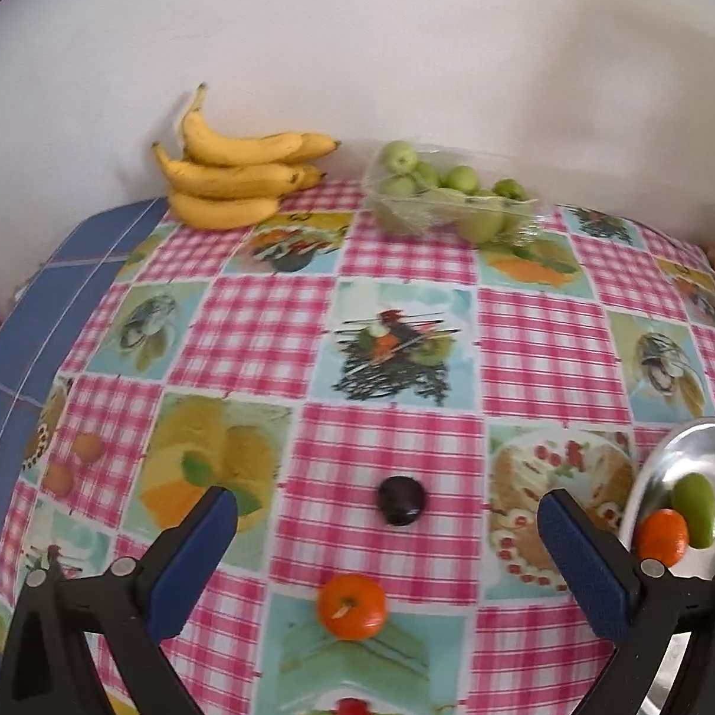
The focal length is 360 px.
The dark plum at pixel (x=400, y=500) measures 2.9cm across.
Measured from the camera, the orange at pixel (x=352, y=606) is 15.6cm away.
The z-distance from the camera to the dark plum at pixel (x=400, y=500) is 19.4cm.
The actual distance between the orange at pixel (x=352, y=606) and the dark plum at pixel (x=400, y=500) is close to 6.5cm.
